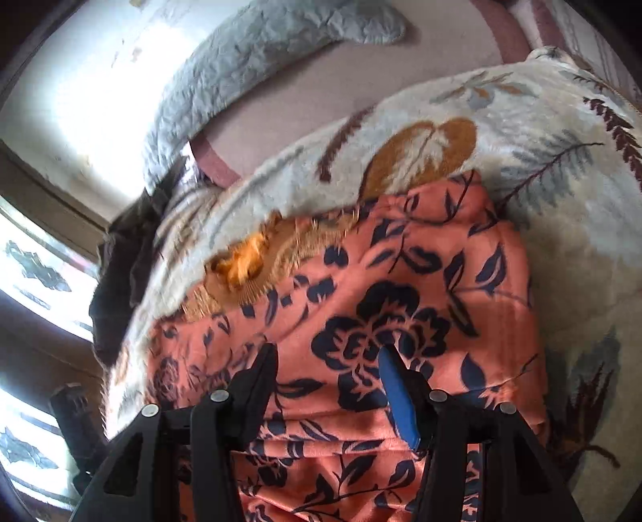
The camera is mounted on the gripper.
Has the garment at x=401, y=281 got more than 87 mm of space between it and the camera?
Yes.
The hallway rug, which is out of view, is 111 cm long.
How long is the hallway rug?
111 cm
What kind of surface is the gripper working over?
A bed with a leaf-patterned cover
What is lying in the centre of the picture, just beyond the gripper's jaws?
It is an orange or coral piece of fabric with a dark floral print, possibly a garment.
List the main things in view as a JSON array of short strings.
["orange floral fabric", "leaf-patterned bed cover", "grey quilted item", "pink cushion or pillow", "dark cloth", "black gripper jaws"]
